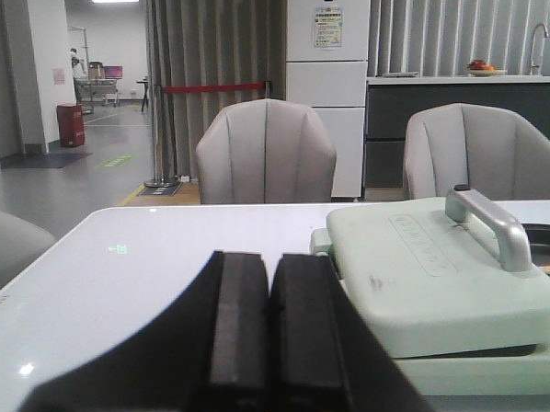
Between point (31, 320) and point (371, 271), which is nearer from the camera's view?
point (371, 271)

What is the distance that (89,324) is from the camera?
529 mm

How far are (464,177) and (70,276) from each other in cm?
118.5

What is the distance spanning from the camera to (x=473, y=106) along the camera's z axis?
1.42 meters

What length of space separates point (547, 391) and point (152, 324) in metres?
0.40

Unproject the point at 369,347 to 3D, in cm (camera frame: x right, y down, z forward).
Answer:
(1.7, 2.5, 8.2)

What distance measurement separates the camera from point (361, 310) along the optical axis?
37.5 centimetres

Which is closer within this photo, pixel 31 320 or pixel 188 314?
pixel 188 314

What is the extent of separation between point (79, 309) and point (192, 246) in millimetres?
226

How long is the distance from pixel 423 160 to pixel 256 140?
0.60 meters

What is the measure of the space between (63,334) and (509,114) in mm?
1368

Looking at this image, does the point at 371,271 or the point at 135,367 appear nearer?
the point at 135,367

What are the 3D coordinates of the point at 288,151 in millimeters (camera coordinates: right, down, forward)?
(49, -199, 1633)

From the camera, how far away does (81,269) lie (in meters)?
0.67

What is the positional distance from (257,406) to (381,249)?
40.1 centimetres

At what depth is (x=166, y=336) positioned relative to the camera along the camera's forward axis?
3.10 inches

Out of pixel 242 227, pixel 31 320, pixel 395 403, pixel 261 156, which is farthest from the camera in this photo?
pixel 261 156

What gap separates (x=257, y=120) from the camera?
5.357 feet

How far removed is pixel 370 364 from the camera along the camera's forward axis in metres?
0.08

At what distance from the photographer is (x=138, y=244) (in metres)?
0.76

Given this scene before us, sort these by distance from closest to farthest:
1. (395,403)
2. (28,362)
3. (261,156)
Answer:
1. (395,403)
2. (28,362)
3. (261,156)

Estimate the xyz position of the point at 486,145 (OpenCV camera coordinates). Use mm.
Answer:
(655, -187, 1399)

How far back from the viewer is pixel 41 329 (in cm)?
51.9
